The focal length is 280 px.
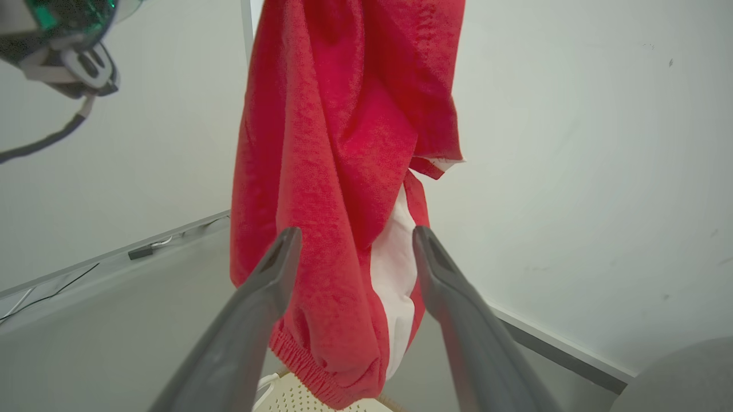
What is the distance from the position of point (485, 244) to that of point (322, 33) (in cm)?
56.9

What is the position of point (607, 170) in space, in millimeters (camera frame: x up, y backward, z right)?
(94, -429, 390)

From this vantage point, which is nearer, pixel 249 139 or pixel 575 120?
pixel 249 139

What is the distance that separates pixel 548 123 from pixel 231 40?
2.507 feet

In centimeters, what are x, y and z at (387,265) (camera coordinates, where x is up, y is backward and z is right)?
(-2.3, -17.0, 1.3)

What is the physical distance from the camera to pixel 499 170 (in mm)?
536

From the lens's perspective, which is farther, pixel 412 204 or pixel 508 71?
pixel 508 71

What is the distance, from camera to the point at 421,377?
1.917 ft

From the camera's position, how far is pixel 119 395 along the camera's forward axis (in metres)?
0.477

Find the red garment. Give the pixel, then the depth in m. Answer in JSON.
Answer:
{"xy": [321, 171], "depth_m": 0.131}

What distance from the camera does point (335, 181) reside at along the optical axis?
0.134 metres

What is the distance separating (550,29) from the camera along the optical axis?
413 millimetres

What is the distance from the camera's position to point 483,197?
57.4 cm

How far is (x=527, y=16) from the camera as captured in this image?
1.394 feet

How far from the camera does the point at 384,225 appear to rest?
0.154 metres

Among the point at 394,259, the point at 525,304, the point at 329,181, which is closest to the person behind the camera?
the point at 329,181

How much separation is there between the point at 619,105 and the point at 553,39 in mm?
144

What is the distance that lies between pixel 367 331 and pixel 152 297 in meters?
0.813
